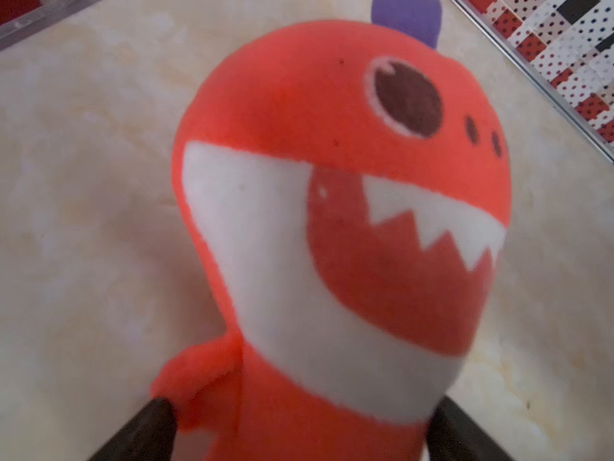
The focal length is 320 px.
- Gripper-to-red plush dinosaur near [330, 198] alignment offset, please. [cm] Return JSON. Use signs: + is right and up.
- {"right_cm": 0.7, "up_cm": 6.2}
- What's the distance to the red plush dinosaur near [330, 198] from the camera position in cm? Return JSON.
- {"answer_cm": 7.3}
